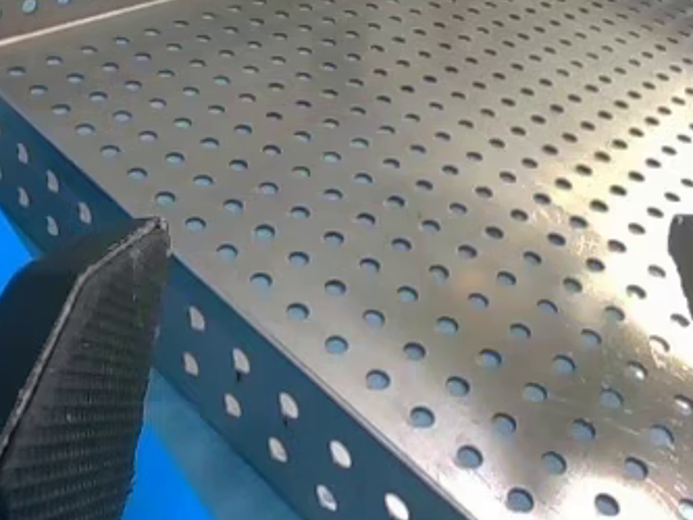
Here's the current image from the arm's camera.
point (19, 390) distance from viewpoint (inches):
2.6
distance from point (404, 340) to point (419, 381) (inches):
0.6
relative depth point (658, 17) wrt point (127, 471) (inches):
12.9
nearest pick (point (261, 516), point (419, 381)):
point (261, 516)
